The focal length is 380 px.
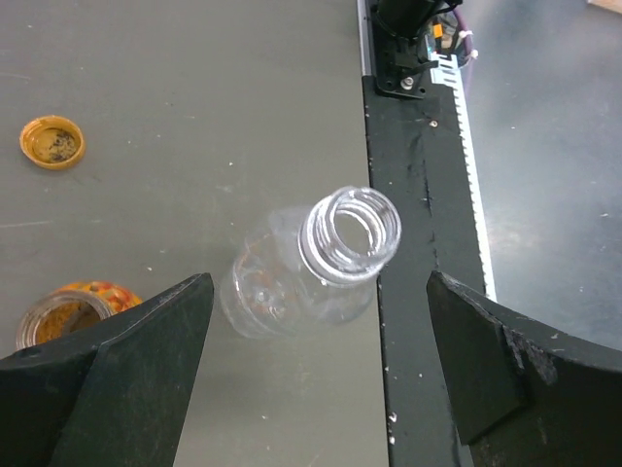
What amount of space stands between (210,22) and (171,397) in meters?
0.367

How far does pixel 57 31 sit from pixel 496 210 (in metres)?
0.449

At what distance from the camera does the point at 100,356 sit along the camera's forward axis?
0.077m

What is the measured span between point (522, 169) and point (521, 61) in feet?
0.546

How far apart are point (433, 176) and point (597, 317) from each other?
0.241 metres

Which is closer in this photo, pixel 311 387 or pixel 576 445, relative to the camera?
pixel 576 445

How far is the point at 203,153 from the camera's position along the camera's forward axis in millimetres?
329

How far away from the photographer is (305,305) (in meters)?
0.320

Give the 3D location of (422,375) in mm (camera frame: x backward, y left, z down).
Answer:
(-332, -93, 124)

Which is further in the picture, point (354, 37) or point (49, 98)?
point (354, 37)

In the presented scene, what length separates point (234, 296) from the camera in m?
0.304

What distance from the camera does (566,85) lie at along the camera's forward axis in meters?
0.514

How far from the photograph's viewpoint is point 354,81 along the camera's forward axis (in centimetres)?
40.4

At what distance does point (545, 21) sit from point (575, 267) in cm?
36.4

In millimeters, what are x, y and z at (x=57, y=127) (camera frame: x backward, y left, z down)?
(-292, 201, -83)

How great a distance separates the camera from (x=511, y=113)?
464mm

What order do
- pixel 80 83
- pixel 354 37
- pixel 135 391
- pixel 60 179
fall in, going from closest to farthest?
pixel 135 391, pixel 60 179, pixel 80 83, pixel 354 37

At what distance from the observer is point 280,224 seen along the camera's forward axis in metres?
0.333

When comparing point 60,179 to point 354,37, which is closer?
point 60,179

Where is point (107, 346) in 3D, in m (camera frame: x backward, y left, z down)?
(-0.080, 0.044, 0.024)

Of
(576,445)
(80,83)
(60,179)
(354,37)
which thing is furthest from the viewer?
(354,37)

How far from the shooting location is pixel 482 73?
0.468 meters

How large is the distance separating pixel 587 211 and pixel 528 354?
47.7 cm
